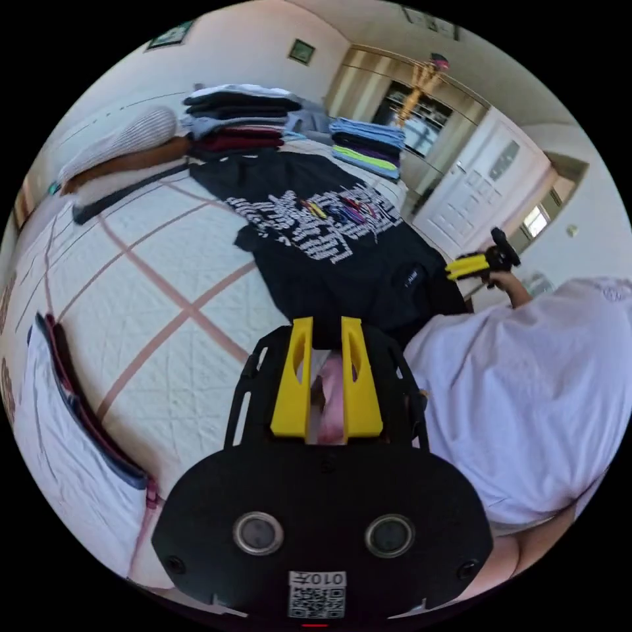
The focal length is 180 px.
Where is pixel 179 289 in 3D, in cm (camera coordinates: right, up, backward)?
(-21.1, 5.0, -23.2)

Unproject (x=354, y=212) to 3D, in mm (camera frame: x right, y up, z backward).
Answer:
(112, 342, -512)

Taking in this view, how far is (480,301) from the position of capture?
5.335ft

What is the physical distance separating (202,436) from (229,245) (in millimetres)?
307

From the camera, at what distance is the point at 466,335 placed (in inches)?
11.43

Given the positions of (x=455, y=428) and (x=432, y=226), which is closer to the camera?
(x=455, y=428)

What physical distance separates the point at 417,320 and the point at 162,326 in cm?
51.9

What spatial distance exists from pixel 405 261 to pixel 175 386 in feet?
2.046

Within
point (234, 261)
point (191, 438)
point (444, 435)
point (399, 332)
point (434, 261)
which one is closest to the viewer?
point (191, 438)

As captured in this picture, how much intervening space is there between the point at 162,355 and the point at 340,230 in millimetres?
460

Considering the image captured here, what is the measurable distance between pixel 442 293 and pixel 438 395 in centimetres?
42.0

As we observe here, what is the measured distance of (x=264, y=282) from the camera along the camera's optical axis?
292 mm

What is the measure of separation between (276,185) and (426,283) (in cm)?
55.1

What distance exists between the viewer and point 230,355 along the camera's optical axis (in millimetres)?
222

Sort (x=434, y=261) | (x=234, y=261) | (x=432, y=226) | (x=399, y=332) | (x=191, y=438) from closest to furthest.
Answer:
(x=191, y=438), (x=234, y=261), (x=399, y=332), (x=434, y=261), (x=432, y=226)

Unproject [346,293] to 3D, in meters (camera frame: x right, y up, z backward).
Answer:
(0.057, 0.058, -0.372)

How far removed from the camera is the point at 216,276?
26.5cm

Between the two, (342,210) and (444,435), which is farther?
(342,210)

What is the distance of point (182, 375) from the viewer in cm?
18.6

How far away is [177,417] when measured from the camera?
16.3 cm

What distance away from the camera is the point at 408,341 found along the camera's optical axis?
1.288ft

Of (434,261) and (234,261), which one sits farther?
(434,261)

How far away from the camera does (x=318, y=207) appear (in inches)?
17.92
